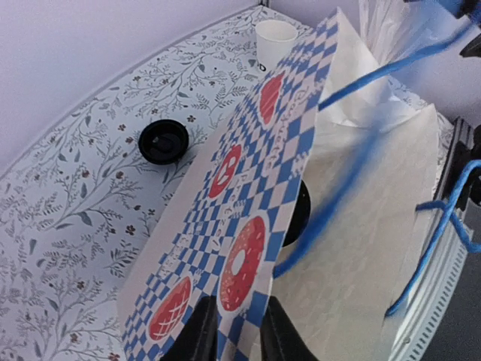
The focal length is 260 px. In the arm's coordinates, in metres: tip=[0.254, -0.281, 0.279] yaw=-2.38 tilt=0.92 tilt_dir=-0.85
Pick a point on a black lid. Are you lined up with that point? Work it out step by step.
Black lid: at (164, 139)
Going straight down, the gripper lands at: (239, 306)
Error right in the image ≈ -0.122 m
Error up in the image ≈ 0.272 m
Image right, in the arm's axes = (cos(yaw), sin(yaw)) = (cos(-2.38), sin(-2.38)) = (-0.724, -0.690)
Image up, in the arm's axes = (-sin(yaw), cos(yaw)) = (0.690, -0.724)
Move = error right × image right + error up × image up = -0.122 × (-0.724, -0.690) + 0.272 × (0.690, -0.724) = (0.276, -0.113) m
Target = tip + move = (0.254, -0.281) + (0.276, -0.113) = (0.530, -0.394) m
Distance to move = √(0.276² + (-0.113)²) = 0.298 m
Lined up (within 0.02 m)? 0.298 ≥ 0.02, so no
